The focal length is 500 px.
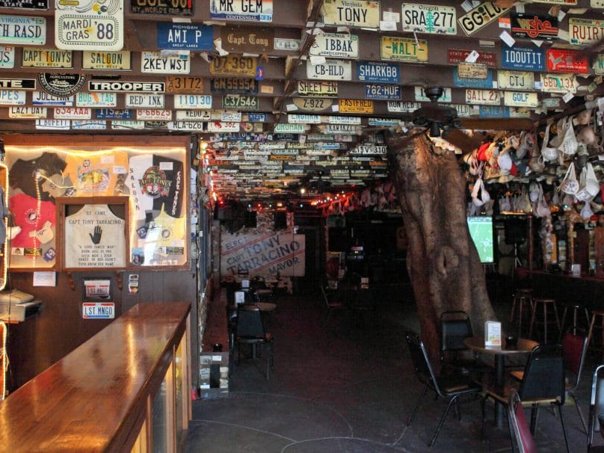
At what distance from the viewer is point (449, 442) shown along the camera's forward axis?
4225mm

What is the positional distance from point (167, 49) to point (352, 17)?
3.86ft

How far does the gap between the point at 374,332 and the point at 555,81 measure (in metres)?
5.99

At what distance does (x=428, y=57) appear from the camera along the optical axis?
3.57 metres

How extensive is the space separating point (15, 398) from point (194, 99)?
10.9 feet

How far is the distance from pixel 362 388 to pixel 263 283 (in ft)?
26.1

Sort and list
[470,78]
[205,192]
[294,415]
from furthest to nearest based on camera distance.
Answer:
1. [205,192]
2. [294,415]
3. [470,78]

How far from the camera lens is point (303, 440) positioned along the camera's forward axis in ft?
14.0

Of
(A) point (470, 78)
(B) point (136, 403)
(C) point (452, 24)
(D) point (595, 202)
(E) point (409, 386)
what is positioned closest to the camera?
(B) point (136, 403)

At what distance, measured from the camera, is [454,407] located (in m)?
4.99

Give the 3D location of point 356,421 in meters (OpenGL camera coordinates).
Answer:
(0.51, -1.81, -4.70)

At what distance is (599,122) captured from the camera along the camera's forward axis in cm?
460

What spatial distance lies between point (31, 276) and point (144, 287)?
1.15m

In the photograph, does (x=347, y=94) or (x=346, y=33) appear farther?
(x=347, y=94)

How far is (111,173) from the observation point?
525 centimetres

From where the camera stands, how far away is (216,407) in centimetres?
512

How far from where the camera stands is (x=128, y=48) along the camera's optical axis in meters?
3.32

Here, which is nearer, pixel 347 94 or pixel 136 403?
pixel 136 403

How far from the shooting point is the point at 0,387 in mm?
4933

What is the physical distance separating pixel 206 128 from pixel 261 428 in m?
3.00

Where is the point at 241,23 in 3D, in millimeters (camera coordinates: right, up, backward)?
(-365, 1218, -3035)

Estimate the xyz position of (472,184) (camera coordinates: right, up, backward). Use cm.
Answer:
(265, 66, -783)

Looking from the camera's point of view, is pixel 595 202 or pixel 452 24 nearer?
pixel 452 24
